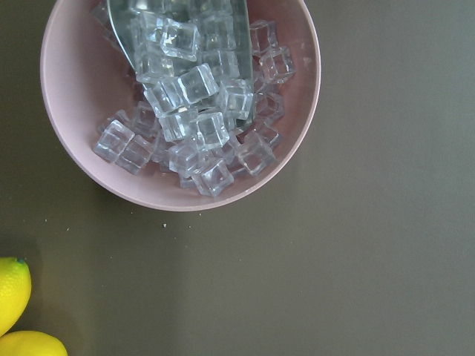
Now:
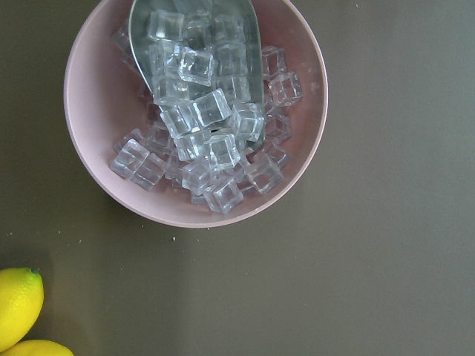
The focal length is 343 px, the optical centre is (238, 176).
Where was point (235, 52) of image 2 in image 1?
[222, 25]
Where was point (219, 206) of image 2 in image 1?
[208, 189]
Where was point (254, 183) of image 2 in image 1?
[245, 165]
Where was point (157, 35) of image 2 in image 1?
[138, 7]
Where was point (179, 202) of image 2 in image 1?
[168, 185]
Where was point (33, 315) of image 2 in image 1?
[20, 305]
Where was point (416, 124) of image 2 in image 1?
[415, 103]
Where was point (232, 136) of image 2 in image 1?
[220, 114]
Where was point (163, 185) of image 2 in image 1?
[151, 169]
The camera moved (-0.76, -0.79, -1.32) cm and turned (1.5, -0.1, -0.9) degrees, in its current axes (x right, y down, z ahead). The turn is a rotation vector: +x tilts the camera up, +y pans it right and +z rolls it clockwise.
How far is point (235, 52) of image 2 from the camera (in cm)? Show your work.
In image 1: (222, 25)
Lens distortion: small
With the camera's turn undone = (222, 25) rotated by (-1.5, 0.1, 0.9) degrees = (225, 35)
Parallax in y = 35 - 52 = -17 px
Pixels from centre = 35 - 176 = -141 px
Depth = (focal length * move down - pixels from centre * move ahead) / parallax = (343 * (-0.79) - (-141) * (-1.32)) / (-17) = (-270.97 - 186.12) / (-17) = -457.09 / (-17) = 26.9 cm
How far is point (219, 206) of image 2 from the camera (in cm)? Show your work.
In image 1: (208, 189)
Lens distortion: small
With the camera's turn undone = (208, 189) rotated by (-1.5, 0.1, 0.9) degrees = (208, 198)
Parallax in x = 208 - 219 = -11 px
Pixels from centre = 208 - 238 = -30 px
Depth = (focal length * move right - pixels from centre * move ahead) / parallax = (343 * (-0.76) - (-30) * (-1.32)) / (-11) = (-260.68 - 39.6) / (-11) = -300.28 / (-11) = 27.3 cm
